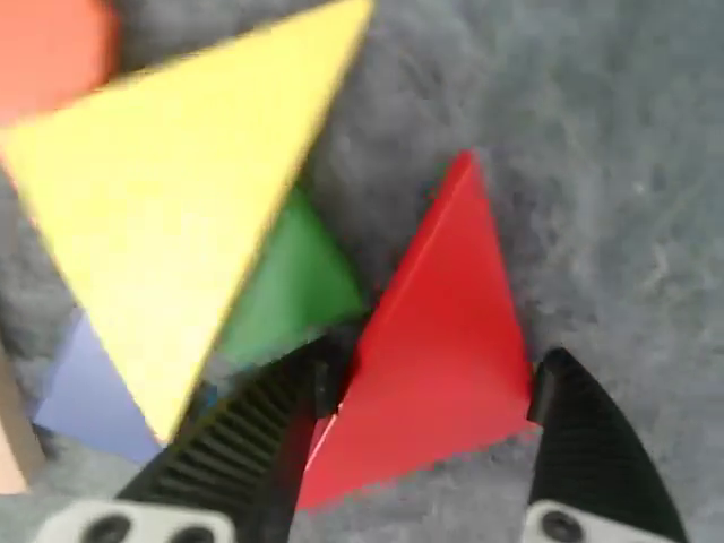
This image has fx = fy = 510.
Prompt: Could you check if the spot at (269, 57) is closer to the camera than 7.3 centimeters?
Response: No

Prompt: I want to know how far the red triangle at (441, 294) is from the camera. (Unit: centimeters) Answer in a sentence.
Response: The distance between the lens and the red triangle at (441, 294) is 10.9 centimeters.

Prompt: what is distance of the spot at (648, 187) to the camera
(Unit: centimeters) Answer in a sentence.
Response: Relative to the camera, the spot at (648, 187) sits at a depth of 10.8 centimeters.

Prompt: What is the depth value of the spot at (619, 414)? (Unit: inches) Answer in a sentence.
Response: The range from the camera to the spot at (619, 414) is 3.8 inches.

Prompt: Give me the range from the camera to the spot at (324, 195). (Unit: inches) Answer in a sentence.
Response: The spot at (324, 195) has a depth from the camera of 4.4 inches.

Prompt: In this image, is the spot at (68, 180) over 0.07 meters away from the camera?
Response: Yes

